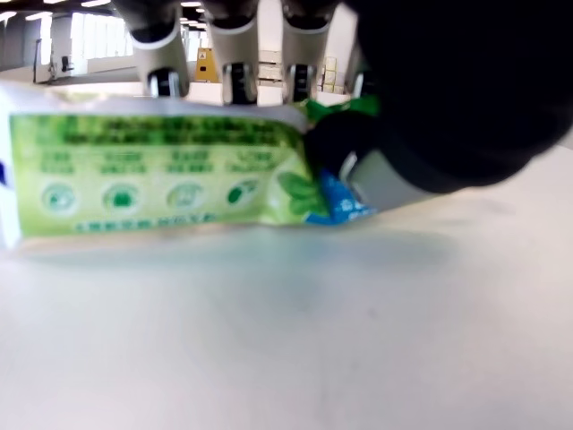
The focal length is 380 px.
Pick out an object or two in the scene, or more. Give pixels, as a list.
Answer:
- tube (153, 175)

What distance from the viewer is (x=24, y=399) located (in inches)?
2.20
